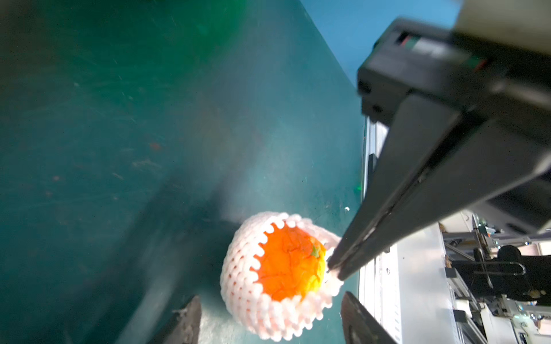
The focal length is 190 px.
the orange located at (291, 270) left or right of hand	Right.
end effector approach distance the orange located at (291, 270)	2 centimeters.
